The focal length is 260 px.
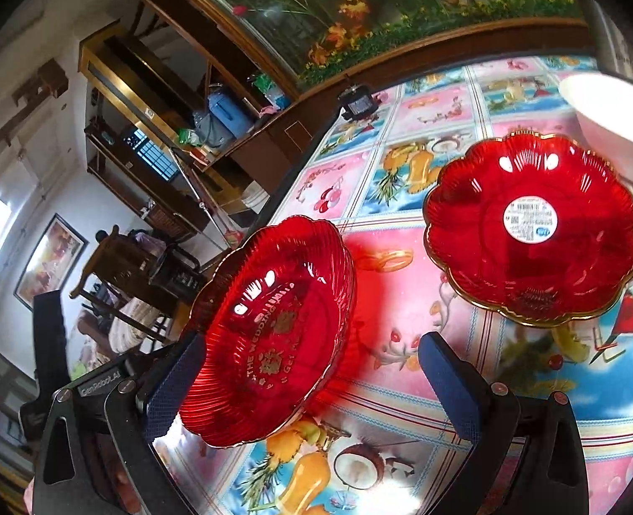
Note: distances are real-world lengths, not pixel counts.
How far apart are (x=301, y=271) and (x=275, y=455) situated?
0.165m

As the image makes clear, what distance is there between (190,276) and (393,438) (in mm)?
1032

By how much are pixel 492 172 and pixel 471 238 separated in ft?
0.212

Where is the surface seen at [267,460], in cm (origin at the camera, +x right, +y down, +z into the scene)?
(-3.6, 15.2, 14.7)

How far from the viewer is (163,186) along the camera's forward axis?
3.076 m

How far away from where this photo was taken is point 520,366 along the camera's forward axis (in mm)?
97

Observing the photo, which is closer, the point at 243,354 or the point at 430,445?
the point at 430,445

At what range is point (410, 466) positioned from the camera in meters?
0.099

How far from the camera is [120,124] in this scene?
2.501 meters

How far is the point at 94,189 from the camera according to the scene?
3163 mm

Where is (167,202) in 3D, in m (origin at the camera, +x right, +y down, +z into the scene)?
(-2.072, -0.780, 3.119)

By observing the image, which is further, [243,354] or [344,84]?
[344,84]

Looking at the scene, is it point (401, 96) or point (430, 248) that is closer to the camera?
point (430, 248)

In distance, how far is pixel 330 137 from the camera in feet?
1.474

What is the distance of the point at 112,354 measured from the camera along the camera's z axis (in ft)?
9.576

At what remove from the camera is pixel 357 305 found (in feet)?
0.638

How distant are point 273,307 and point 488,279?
188mm
